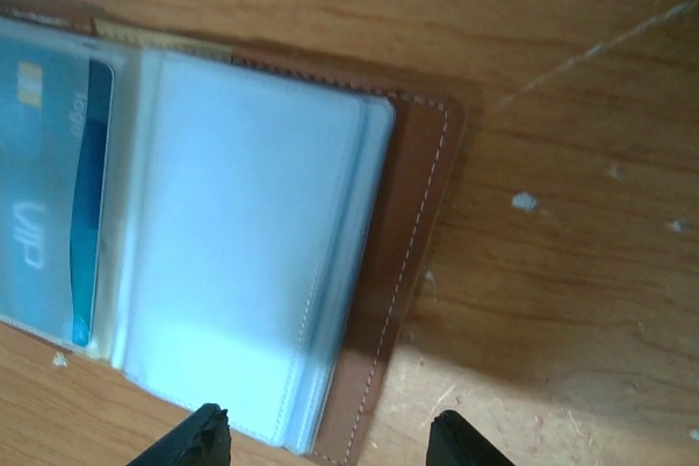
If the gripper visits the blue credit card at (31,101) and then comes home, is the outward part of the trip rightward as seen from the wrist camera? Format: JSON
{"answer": "no"}
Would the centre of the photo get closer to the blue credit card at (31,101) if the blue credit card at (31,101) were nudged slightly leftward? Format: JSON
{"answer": "no"}
